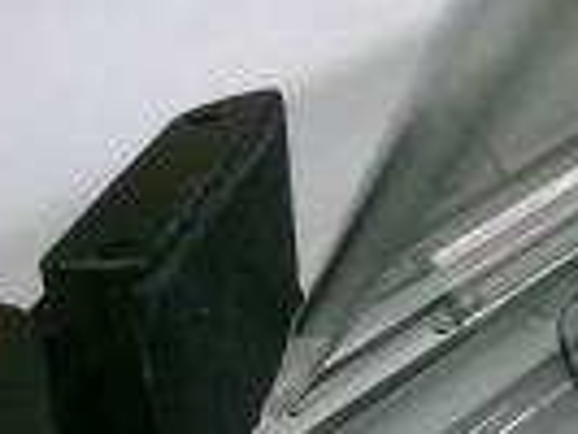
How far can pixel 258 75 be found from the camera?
213mm

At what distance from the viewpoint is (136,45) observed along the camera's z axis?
0.703 feet

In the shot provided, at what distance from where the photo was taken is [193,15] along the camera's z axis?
219 millimetres

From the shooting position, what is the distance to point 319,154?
0.671ft

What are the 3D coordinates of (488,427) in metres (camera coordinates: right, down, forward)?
(0.038, 0.040, 0.176)

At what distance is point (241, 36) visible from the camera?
0.217 metres

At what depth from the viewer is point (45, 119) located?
20.4 cm

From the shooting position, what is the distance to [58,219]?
0.637 ft

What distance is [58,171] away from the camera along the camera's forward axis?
0.199 metres

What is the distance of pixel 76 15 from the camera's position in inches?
8.53
